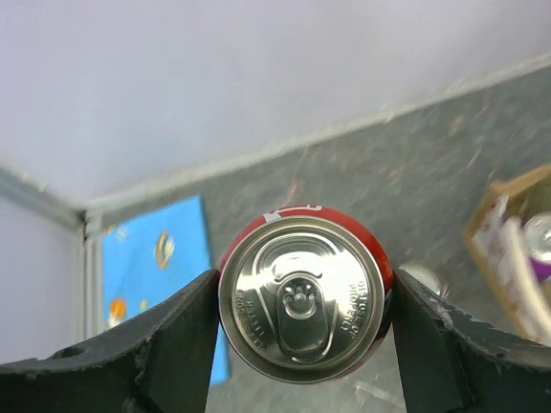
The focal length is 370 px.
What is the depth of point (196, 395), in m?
0.109
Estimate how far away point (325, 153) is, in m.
0.600
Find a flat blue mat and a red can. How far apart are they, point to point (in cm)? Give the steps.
Flat blue mat: at (158, 272), depth ≈ 56.1 cm
Red can: at (304, 320), depth ≈ 12.0 cm
Difference across the image ≈ 23.2 cm
Depth difference = 56.1 − 12.0 = 44.1 cm
Straight-line distance = √(difference across the image² + depth difference²) = √(23.2² + 44.1²) = 49.8 cm
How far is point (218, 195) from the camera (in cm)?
60.8
